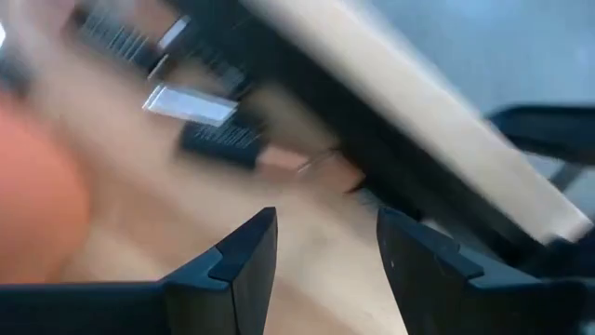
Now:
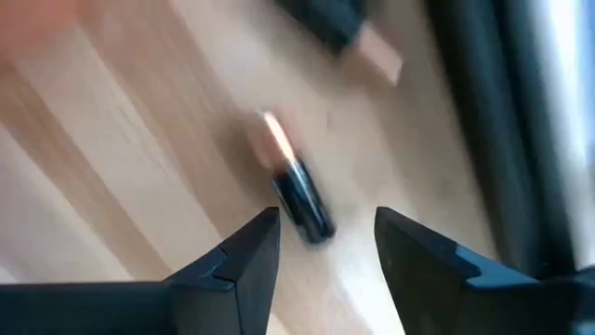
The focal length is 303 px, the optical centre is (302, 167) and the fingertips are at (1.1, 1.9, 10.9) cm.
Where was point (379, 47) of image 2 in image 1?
[283, 154]
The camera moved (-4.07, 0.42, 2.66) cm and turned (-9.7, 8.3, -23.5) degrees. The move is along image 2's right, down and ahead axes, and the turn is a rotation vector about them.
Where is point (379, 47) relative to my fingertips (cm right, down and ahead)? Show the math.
Same point in image 1: (283, 154)
Lens distortion: small
With the camera's turn undone = (283, 154) rotated by (9.7, -8.3, 23.5) degrees = (256, 86)
Parallax in x = 256 - 379 = -123 px
Pixels from centre = 256 - 302 = -46 px
Depth = (focal length · move right - pixels from centre · move ahead) / parallax = (303 · (-4.07) - (-46) · 2.66) / (-123) = (-1233.21 - (-122.36)) / (-123) = -1110.85 / (-123) = 9.0 cm
Right of the camera = (x - centre x) · depth / focal length = (379 - 302) · 9.0 / 303 = 2.3 cm
Down from the camera = (y - centre y) · depth / focal length = (47 - 167) · 9.0 / 303 = -3.6 cm
Offset = (right, down, depth) - fingertips = (2.3, -3.6, 9.0) - (1.1, 1.9, 10.9) = (1.2, -5.5, -1.9) cm
Between the fingers? no
